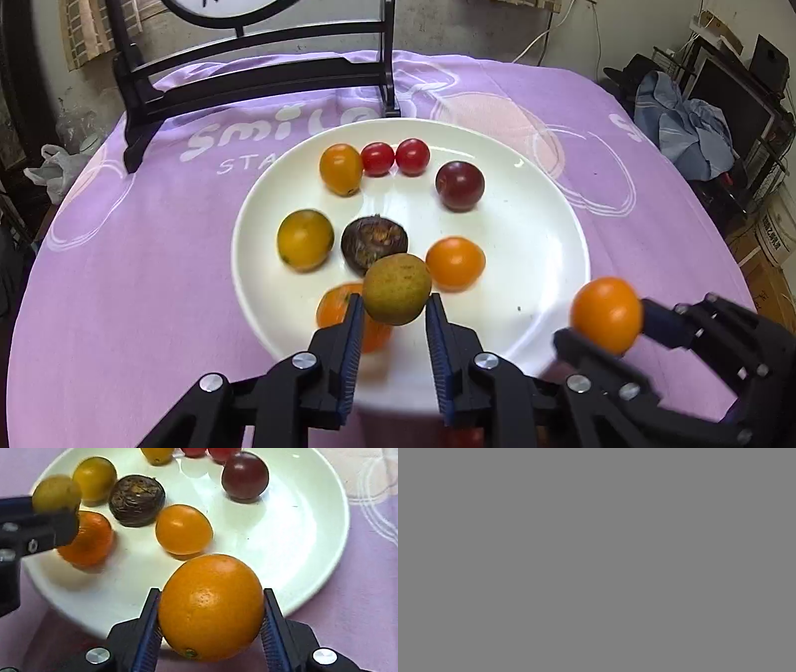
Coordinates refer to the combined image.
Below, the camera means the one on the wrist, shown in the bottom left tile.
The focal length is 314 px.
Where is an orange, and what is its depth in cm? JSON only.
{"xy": [211, 607], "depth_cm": 9.7}
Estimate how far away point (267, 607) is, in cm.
10.6
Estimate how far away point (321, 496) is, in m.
0.244
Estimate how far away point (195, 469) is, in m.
0.297
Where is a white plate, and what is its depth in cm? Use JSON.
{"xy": [318, 497], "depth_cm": 24.6}
